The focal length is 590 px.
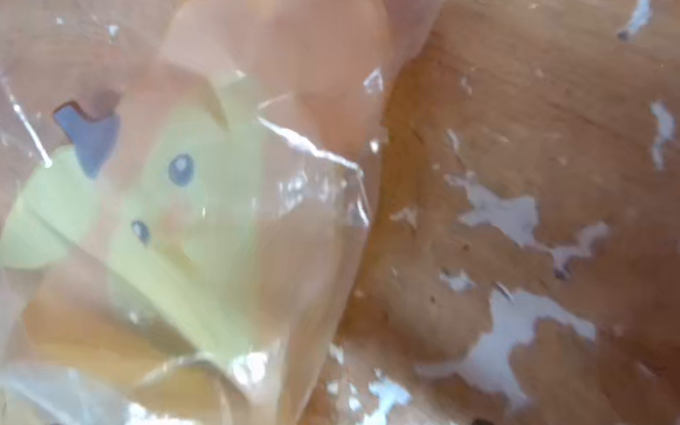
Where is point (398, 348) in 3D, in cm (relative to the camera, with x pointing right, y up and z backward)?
(1.2, -2.8, -14.3)

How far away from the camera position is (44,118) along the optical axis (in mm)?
167

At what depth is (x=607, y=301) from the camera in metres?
0.129

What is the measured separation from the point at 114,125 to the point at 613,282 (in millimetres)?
120

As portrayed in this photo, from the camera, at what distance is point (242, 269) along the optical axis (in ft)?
0.437

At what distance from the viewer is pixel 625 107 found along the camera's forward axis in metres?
0.124

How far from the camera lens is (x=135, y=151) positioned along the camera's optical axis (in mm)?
144

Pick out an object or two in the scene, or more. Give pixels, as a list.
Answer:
- clear resealable bag (86, 36)

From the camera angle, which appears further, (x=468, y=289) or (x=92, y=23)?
(x=92, y=23)

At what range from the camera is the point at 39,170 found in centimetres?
16.4

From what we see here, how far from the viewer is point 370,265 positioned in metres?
0.143

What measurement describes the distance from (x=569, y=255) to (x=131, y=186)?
0.334 feet

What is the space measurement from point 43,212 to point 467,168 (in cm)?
11.4

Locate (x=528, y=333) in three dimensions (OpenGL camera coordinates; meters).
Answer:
(0.038, -0.022, -0.134)

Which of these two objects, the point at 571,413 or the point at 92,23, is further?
the point at 92,23

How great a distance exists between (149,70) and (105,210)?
0.119 ft

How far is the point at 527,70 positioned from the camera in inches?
5.04
